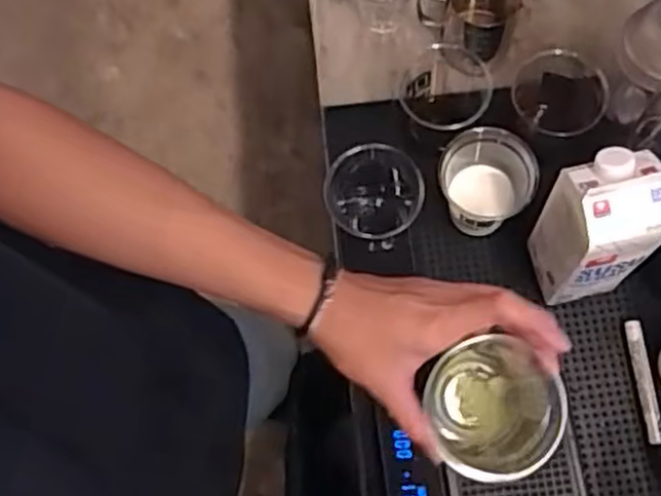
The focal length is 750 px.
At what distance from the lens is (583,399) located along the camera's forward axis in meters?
0.749

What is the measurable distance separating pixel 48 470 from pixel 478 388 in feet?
1.088

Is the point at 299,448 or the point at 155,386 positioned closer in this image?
the point at 155,386

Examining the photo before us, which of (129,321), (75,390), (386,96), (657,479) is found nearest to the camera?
(75,390)

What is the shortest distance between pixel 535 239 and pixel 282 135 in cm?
96.7

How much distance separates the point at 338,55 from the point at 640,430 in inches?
20.44

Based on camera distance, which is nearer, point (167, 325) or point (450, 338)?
point (450, 338)

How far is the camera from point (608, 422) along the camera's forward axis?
73.6 centimetres

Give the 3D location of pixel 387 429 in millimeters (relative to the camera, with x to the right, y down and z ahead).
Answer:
(55, 173, 719)

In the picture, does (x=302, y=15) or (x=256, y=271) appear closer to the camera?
(x=256, y=271)

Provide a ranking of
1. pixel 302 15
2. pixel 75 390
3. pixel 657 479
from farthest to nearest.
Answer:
pixel 302 15 > pixel 657 479 > pixel 75 390

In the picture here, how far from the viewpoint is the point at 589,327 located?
752 mm

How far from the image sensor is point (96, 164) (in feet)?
1.556

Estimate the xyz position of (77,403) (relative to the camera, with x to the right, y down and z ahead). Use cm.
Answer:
(-12.7, 7.8, 38.8)

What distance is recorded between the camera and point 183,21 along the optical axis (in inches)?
70.10

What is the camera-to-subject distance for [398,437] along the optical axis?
27.83 inches

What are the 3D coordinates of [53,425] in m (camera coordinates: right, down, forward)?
(-0.132, 0.085, 0.370)

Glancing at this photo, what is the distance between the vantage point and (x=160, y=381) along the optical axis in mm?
492

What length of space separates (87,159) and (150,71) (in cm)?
136.8

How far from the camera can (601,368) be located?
74.4cm

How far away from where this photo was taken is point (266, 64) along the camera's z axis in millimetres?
1695

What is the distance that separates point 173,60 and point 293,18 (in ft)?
0.975

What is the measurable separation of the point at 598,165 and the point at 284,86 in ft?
3.856
